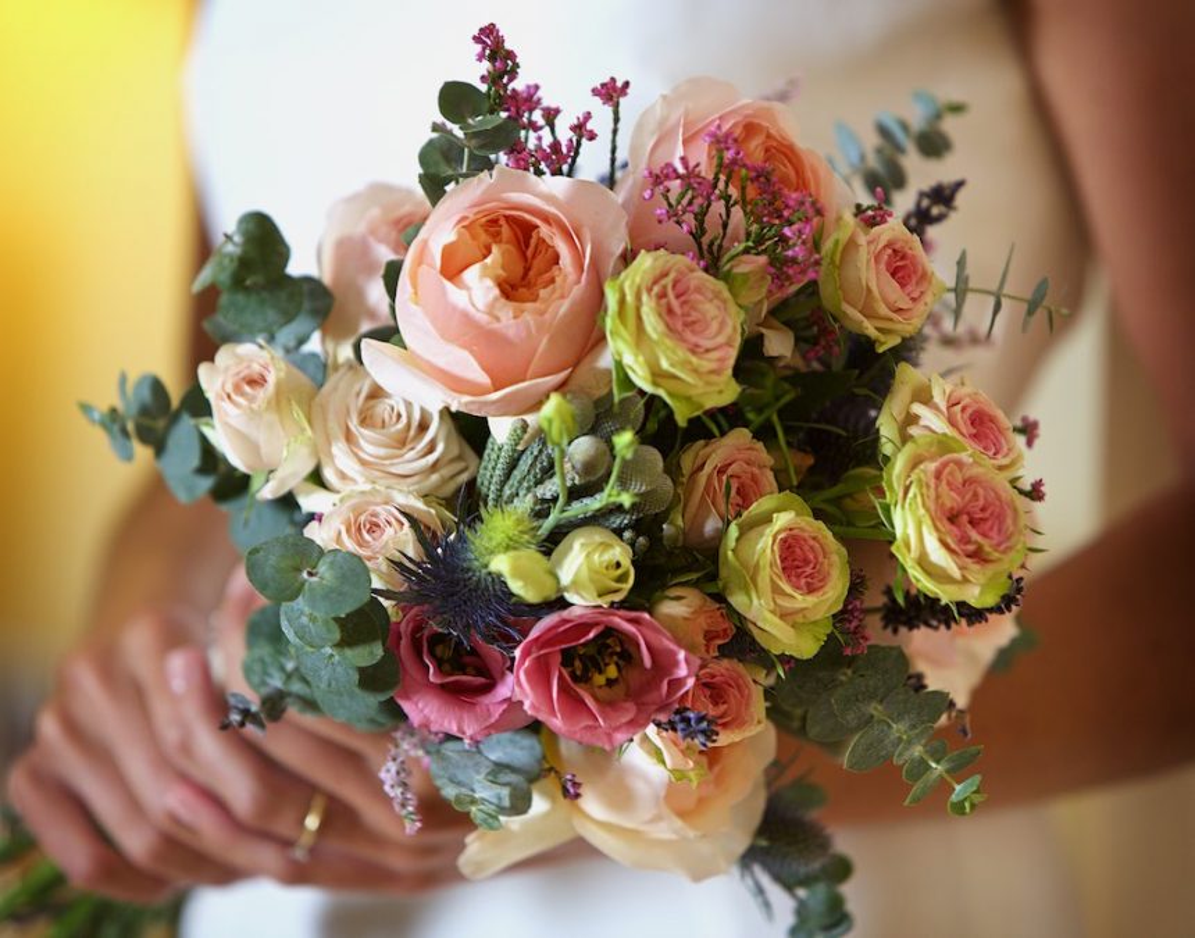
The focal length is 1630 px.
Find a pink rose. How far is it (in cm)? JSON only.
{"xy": [503, 295], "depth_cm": 45.1}
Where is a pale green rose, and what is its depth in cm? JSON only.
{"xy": [676, 332], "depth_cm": 42.3}
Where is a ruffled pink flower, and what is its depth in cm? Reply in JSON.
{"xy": [600, 673], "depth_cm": 46.1}
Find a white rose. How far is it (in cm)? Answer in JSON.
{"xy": [638, 810], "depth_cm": 52.7}
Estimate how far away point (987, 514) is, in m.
0.431
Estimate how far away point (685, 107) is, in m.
0.477
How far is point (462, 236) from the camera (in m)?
0.452
